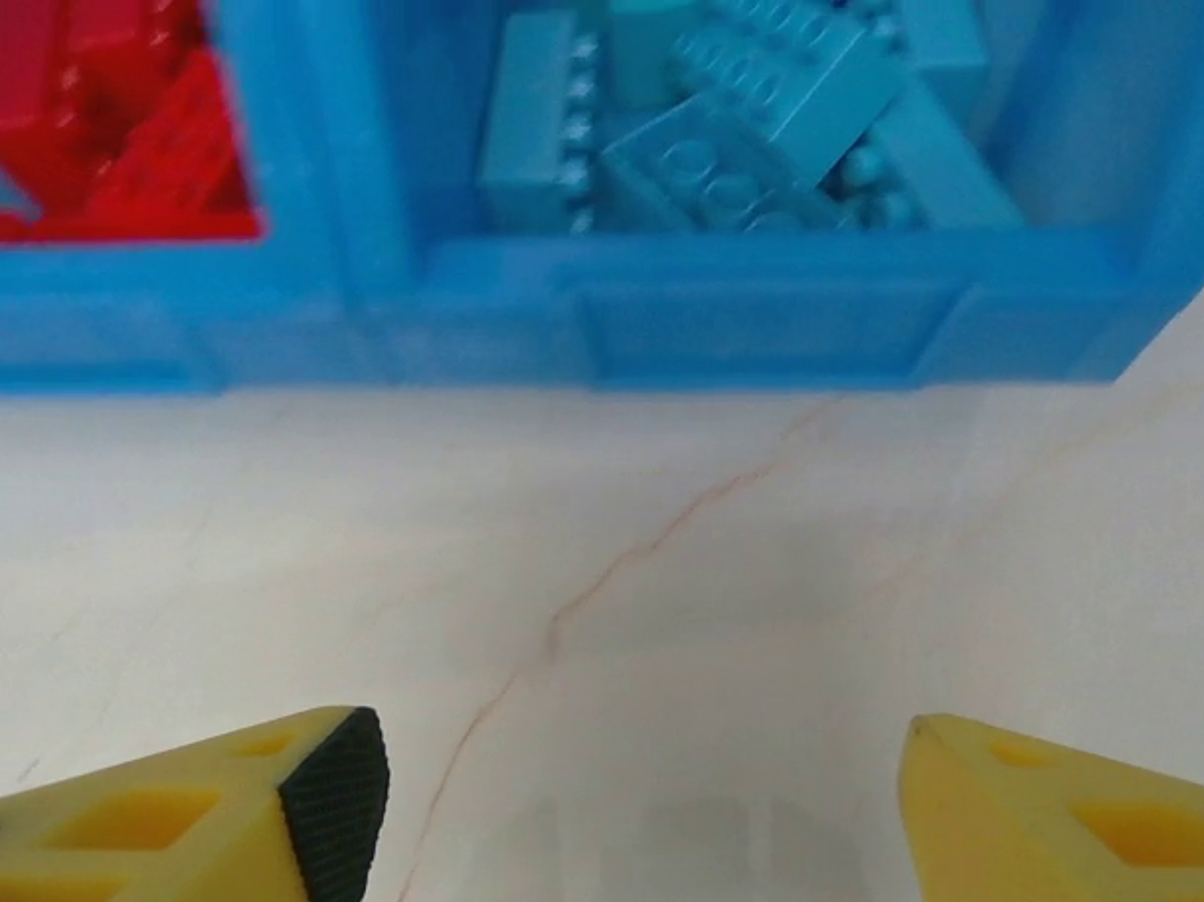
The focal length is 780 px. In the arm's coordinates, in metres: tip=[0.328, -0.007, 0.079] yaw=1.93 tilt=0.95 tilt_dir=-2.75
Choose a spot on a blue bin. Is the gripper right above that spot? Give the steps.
Blue bin: pixel (752, 325)
Where the gripper would land: (652, 802)
Gap right in the image ≈ 0.020 m
Gap up in the image ≈ 0.082 m
Image right, in the arm's axes = (cos(yaw), sin(yaw)) = (cos(1.93), sin(1.93)) = (-0.352, 0.936)
Image up, in the arm's axes = (-sin(yaw), cos(yaw)) = (-0.936, -0.352)
Move = gap right * image right + gap up * image up = 0.020 * (-0.352, 0.936) + 0.082 * (-0.936, -0.352) = (-0.084, -0.010) m
Target = tip + move = (0.328, -0.007) + (-0.084, -0.010) = (0.244, -0.017) m
Length of the move = sqrt((-0.084)^2 + (-0.010)^2) = 0.085 m
Lined up (within 0.02 m)? 0.085 >= 0.02, so no
